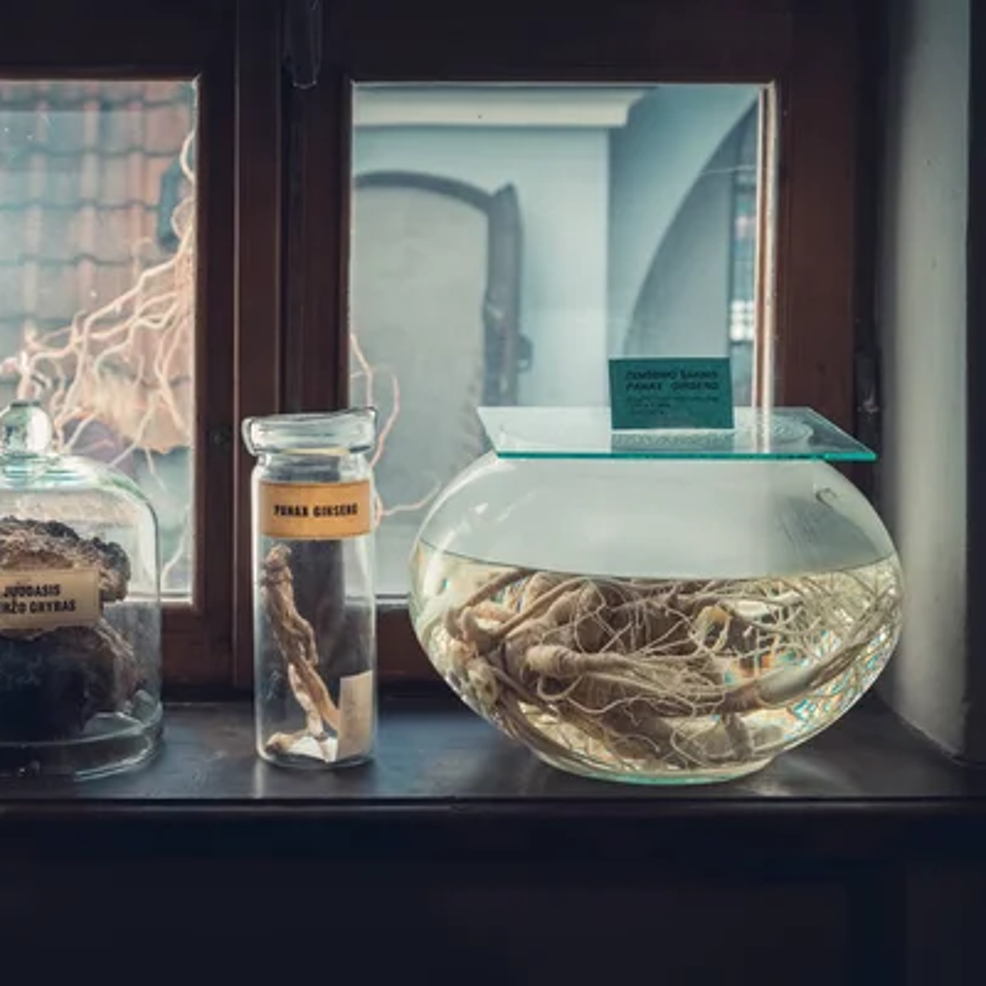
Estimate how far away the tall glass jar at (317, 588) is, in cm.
125.8
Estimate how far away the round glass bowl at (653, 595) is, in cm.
114.5
